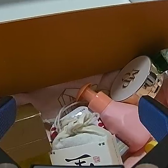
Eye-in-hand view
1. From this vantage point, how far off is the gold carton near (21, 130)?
Looks like 228 millimetres.
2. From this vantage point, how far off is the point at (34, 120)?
Looks like 232 millimetres.
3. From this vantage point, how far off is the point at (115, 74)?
Looks like 346 millimetres.
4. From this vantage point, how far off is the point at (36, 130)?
Looks like 233 millimetres.
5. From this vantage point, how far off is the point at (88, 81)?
Looks like 330 millimetres.
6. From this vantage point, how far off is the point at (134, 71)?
Looks like 310 millimetres.
